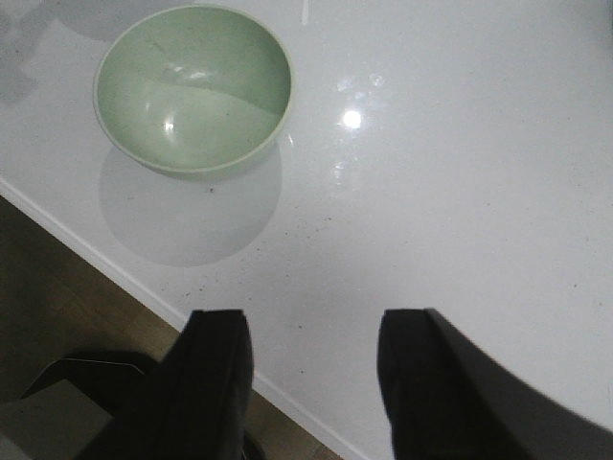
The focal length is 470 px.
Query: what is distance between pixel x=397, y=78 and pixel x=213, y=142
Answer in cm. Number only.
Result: 16.6
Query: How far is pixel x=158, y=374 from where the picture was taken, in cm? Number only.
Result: 9.1
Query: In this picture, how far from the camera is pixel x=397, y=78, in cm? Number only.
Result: 40.2
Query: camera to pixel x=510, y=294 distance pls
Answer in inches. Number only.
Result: 13.3
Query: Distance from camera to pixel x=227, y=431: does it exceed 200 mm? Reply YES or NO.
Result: NO.
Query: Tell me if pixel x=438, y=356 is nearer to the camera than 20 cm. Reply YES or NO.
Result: YES.
